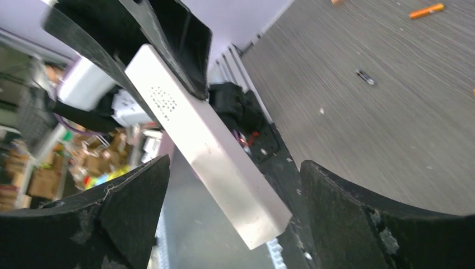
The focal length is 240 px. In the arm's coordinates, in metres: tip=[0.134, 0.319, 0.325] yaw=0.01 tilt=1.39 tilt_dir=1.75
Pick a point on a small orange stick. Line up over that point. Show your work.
Small orange stick: at (423, 12)
Spot straight below the gripper: (236, 163)
Offset right in the image ≈ 0.137 m
Offset up in the image ≈ 0.300 m
Image right, in the arm's axes = (cos(yaw), sin(yaw)) = (cos(0.01), sin(0.01)) = (1.000, 0.010)
Image up, in the arm's axes = (-sin(yaw), cos(yaw)) = (-0.010, 1.000)
Move = offset right × image right + offset up × image up = 0.137 × (1.000, 0.010) + 0.300 × (-0.010, 1.000) = (0.134, 0.301) m
Target = tip + move = (0.134, 0.319) + (0.134, 0.301) = (0.268, 0.620) m
Length of the move = √(0.134² + 0.301²) = 0.329 m
Already lined up (within 0.02 m)? 0.329 ≥ 0.02, so no
